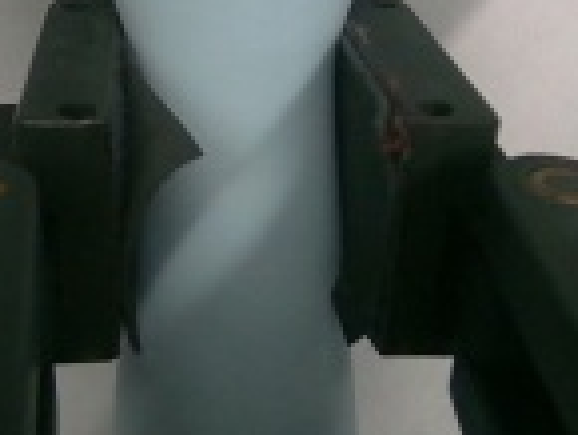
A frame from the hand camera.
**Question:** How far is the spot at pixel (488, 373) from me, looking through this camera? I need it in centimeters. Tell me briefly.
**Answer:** In this image, the depth of the spot at pixel (488, 373) is roughly 8.1 centimeters.

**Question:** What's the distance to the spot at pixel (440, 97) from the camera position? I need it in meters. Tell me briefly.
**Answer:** From the lens, the spot at pixel (440, 97) is about 0.083 meters away.

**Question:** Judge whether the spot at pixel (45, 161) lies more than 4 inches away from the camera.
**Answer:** No

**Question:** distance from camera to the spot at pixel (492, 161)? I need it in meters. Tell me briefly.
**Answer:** The spot at pixel (492, 161) lies at roughly 0.082 meters from the camera.

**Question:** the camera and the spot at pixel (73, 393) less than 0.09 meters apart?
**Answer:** No

